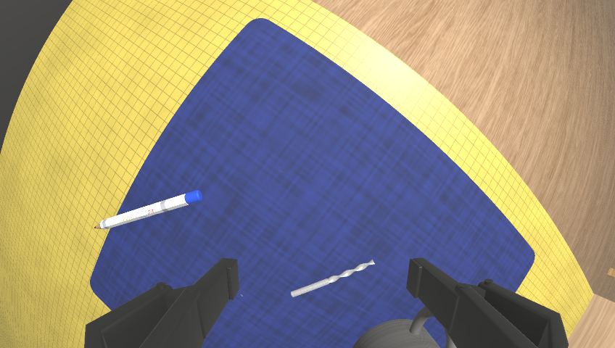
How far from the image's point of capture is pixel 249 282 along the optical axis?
193 mm

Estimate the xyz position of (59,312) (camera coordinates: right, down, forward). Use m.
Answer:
(-0.315, 0.176, 0.188)

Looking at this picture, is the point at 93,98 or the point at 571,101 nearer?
the point at 93,98

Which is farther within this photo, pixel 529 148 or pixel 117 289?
pixel 529 148

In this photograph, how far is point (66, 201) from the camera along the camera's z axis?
0.186m

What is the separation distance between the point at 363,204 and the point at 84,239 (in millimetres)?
271

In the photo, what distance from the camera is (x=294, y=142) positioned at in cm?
19.1

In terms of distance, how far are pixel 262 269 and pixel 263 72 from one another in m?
0.154

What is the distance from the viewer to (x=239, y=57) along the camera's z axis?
0.188 m

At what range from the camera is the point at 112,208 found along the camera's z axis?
0.618 ft

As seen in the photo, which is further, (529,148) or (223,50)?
(529,148)

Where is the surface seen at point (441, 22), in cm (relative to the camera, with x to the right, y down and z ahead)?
(55.3, -62.4, 84.8)

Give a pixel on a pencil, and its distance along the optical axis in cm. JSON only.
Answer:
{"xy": [151, 209], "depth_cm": 18.0}

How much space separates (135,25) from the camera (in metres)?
0.184

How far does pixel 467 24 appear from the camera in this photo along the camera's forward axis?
852 mm

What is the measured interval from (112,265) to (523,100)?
1.429 m

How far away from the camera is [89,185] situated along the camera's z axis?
18.7cm

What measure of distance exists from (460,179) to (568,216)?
1.496m
